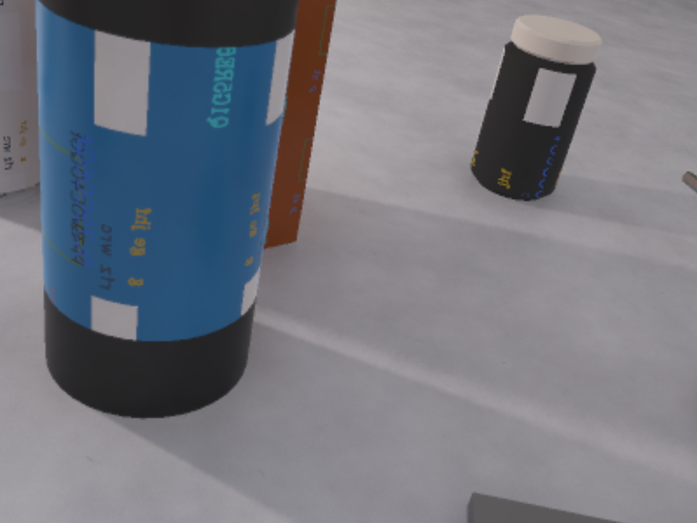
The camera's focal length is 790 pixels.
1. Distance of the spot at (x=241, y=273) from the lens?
approximately 308 mm
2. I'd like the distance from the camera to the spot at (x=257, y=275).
approximately 327 mm
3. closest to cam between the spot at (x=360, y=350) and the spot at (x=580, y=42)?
the spot at (x=360, y=350)
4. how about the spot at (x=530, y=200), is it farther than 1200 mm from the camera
no
